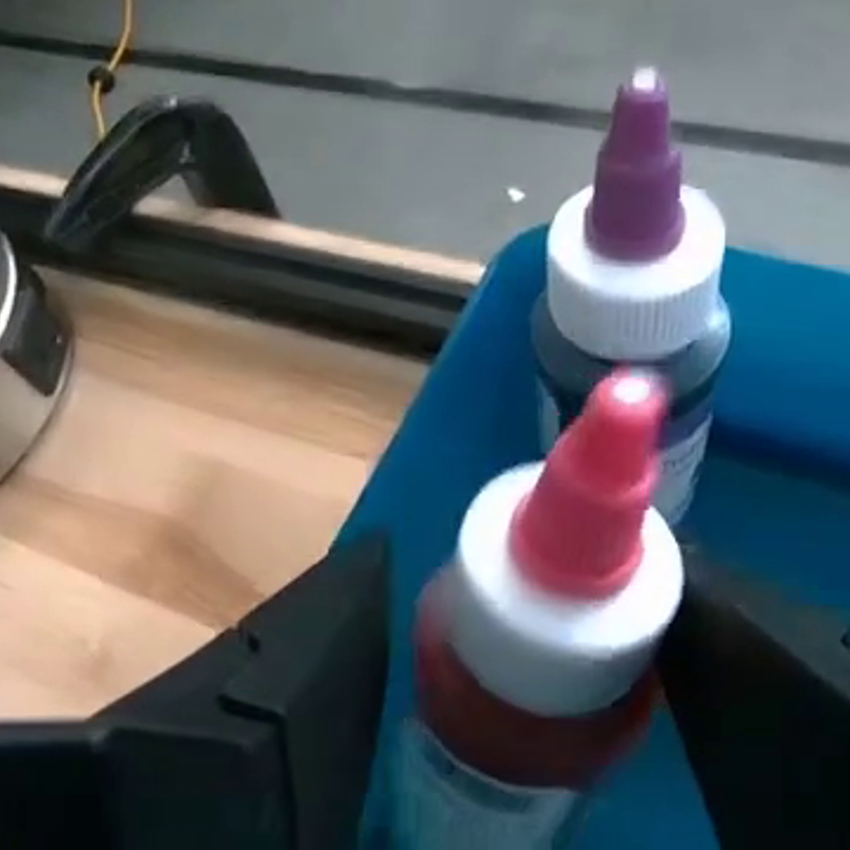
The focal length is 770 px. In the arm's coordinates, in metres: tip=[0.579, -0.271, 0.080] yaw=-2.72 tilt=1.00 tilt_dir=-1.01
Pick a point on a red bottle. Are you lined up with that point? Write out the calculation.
Red bottle: at (565, 591)
Going straight down, the gripper lands at: (526, 557)
Offset right in the picture ≈ 0.006 m
Offset up in the picture ≈ -0.016 m
Picture right, in the arm's axes = (cos(yaw), sin(yaw)) = (cos(-2.72), sin(-2.72)) = (-0.912, -0.409)
Picture up, in the arm's axes = (-sin(yaw), cos(yaw)) = (0.409, -0.912)
Move = offset right × picture right + offset up × picture up = 0.006 × (-0.912, -0.409) + (-0.016) × (0.409, -0.912) = (-0.012, 0.012) m
Target = tip + move = (0.579, -0.271) + (-0.012, 0.012) = (0.567, -0.259) m
Distance to move = √((-0.012)² + 0.012²) = 0.017 m
Lined up (within 0.02 m)? 0.017 < 0.02, so yes
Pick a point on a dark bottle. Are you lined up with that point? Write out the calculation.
Dark bottle: at (633, 284)
Going straight down, the gripper lands at: (526, 557)
Offset right in the picture ≈ 0.020 m
Offset up in the picture ≈ 0.036 m
Picture right, in the arm's axes = (cos(yaw), sin(yaw)) = (cos(-2.72), sin(-2.72)) = (-0.912, -0.409)
Picture up, in the arm's axes = (-sin(yaw), cos(yaw)) = (0.409, -0.912)
Move = offset right × picture right + offset up × picture up = 0.020 × (-0.912, -0.409) + 0.036 × (0.409, -0.912) = (-0.004, -0.041) m
Target = tip + move = (0.579, -0.271) + (-0.004, -0.041) = (0.575, -0.312) m
Distance to move = √((-0.004)² + (-0.041)²) = 0.041 m
Lined up (within 0.02 m)? 0.041 ≥ 0.02, so no
